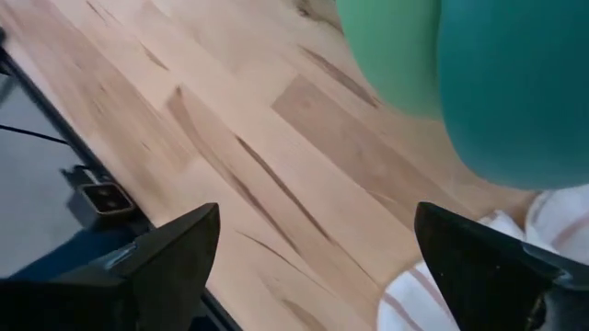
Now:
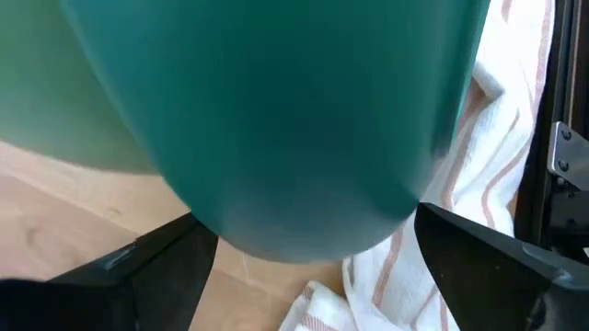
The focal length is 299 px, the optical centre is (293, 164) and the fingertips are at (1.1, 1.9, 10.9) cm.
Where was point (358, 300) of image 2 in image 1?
[534, 234]
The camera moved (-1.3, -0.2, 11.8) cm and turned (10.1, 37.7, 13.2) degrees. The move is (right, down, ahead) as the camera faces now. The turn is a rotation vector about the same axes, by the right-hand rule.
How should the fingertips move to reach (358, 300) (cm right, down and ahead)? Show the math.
Same point in image 1: (534, 234)
Lens distortion: small
Without the rotation = (534, 234) rotated by (-10.1, -37.7, -13.2) degrees = (316, 243)
Disparity in y = 243 - 300 = -57 px
Pixels from centre = 243 - 164 = 79 px
Depth = (focal length * move down - pixels from centre * move ahead) / disparity = (299 * (-0.2) - 79 * 11.8) / (-57) = (-59.8 - 932.2) / (-57) = -992 / (-57) = 17.4 cm
Right of the camera = (x - centre x) * depth / focal length = (358 - 293) * 17.4 / 299 = 3.8 cm
Down from the camera = (y - centre y) * depth / focal length = (300 - 164) * 17.4 / 299 = 7.9 cm
Offset = (right, down, depth) - fingertips = (3.8, 7.9, 17.4) - (1.1, 1.9, 10.9) = (2.7, 6.0, 6.5) cm
Would closing now pinch that exact spot? no
